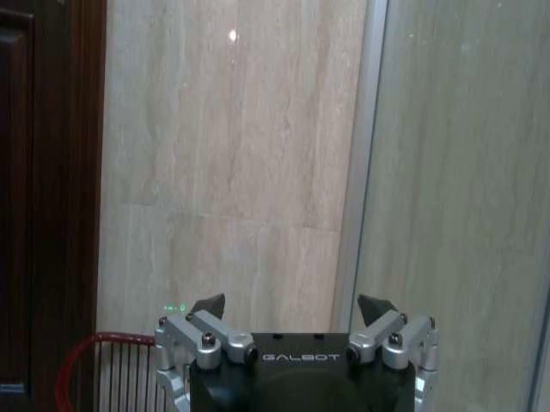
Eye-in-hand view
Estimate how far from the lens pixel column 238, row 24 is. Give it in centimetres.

About 54.9 cm.

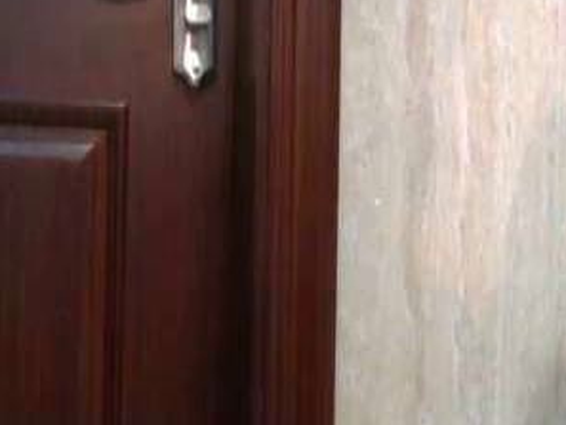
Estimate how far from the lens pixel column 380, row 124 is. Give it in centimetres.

About 61.3 cm.

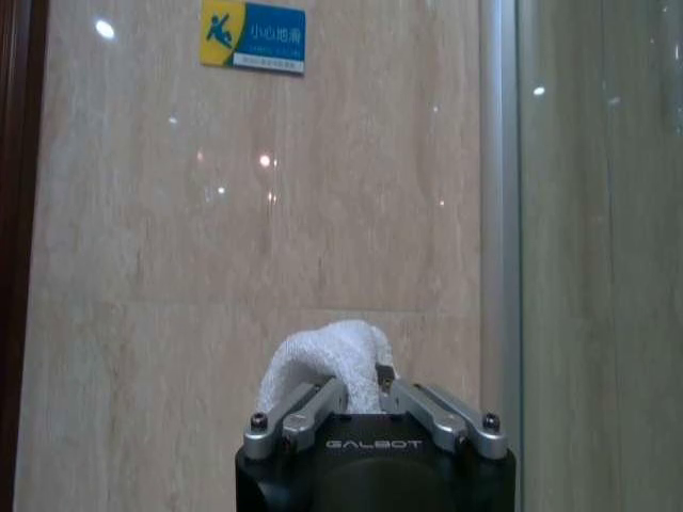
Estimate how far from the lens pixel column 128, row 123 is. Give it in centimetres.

About 39.4 cm.

